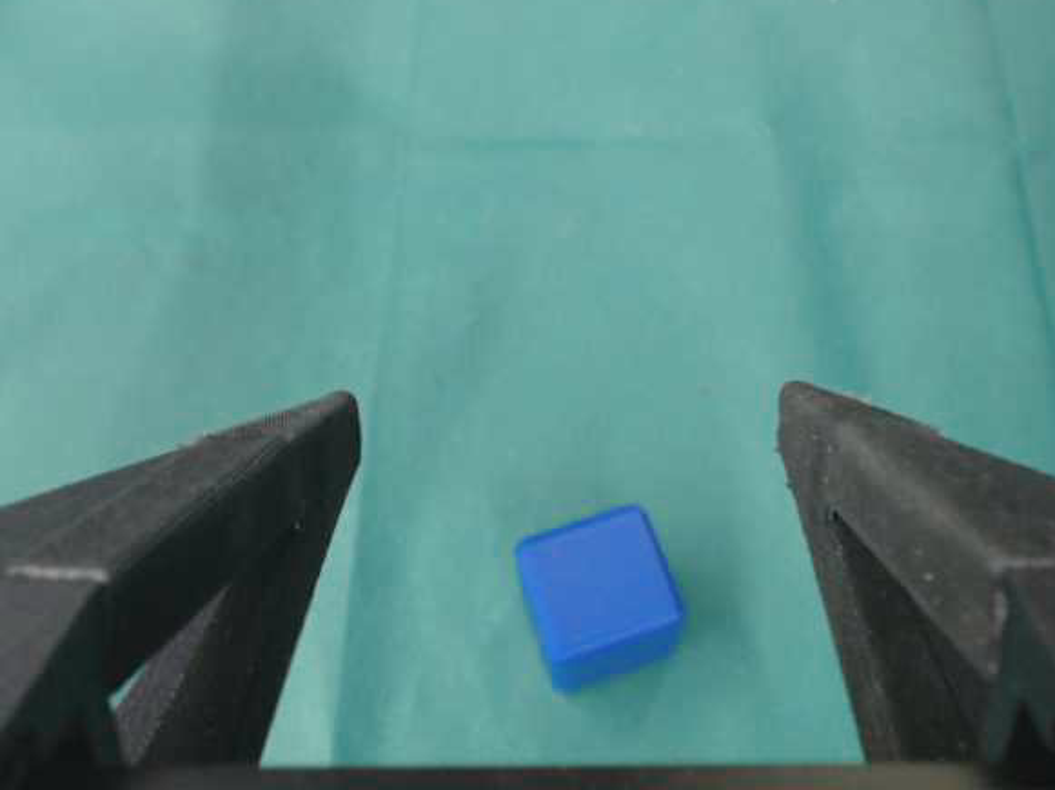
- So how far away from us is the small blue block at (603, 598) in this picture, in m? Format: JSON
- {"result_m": 0.343}
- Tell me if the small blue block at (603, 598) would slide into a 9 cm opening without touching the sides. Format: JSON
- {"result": true}
